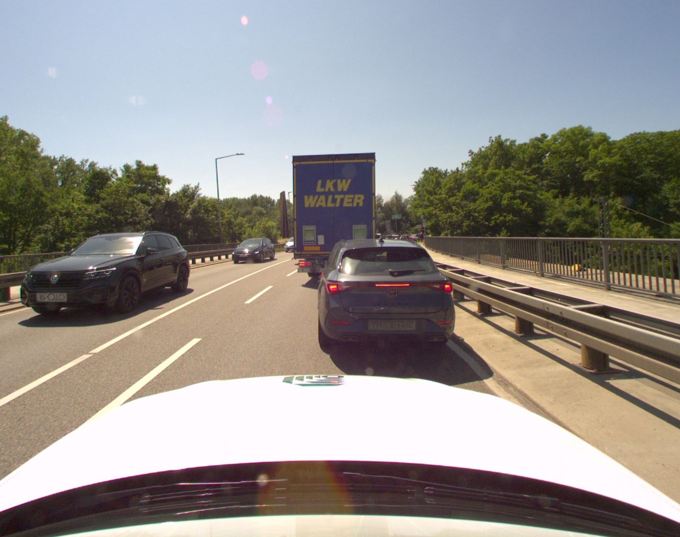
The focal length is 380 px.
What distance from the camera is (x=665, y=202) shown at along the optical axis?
2157 inches

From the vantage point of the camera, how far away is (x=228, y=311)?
757 cm

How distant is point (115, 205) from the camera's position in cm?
2707

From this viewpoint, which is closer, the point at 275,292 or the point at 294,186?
the point at 275,292

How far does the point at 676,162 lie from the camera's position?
197 feet

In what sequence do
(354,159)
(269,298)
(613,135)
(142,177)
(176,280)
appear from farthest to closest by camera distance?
1. (613,135)
2. (142,177)
3. (354,159)
4. (176,280)
5. (269,298)

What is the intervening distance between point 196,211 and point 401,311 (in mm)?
30257

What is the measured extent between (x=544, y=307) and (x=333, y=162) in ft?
27.9

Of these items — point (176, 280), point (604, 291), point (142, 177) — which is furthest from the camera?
point (142, 177)

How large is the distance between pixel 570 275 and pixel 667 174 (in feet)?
247

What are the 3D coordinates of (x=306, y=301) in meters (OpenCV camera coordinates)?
(-0.81, 0.74, 8.72)

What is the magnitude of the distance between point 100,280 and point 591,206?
51464 millimetres

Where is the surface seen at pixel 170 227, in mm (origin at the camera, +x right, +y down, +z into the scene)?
(-14497, -3474, 30706)

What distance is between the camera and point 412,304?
14.3 ft

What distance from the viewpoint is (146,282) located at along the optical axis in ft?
26.8

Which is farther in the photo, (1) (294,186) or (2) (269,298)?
(1) (294,186)

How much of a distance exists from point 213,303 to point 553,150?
69069 mm

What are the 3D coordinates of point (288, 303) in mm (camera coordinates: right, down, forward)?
(-1208, 765, 8518)

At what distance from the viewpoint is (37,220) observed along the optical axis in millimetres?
37135

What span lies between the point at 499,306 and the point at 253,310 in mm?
4637

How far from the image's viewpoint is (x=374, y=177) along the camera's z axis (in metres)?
11.3

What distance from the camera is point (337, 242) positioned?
6057 mm

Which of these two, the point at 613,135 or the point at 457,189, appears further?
the point at 613,135
